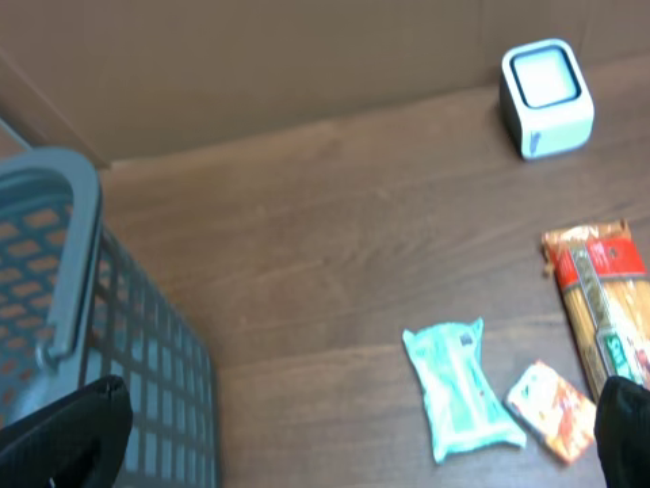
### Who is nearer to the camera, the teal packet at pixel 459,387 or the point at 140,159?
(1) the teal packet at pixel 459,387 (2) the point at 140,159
1

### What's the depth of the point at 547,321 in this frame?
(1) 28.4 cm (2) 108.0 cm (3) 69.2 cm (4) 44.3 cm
4

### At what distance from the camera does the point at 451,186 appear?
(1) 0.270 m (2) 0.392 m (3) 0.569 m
3

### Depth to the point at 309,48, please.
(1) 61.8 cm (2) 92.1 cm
1

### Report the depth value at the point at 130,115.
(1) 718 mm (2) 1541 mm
1

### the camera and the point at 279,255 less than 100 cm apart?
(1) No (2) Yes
2

